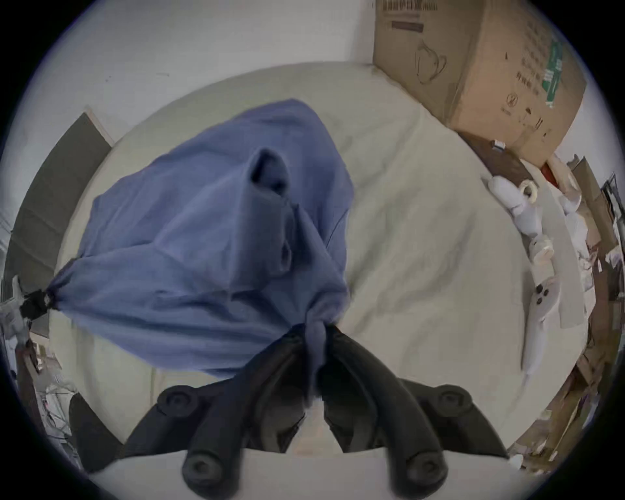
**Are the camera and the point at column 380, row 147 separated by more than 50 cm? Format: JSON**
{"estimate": false}

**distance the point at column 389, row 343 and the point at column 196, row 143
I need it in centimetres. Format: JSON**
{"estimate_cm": 36.0}

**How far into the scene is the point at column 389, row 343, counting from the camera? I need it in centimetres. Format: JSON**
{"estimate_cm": 13.7}

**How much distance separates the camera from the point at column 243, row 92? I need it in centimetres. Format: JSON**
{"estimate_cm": 36.2}

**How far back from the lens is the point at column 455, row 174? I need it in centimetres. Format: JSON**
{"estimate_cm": 20.4}

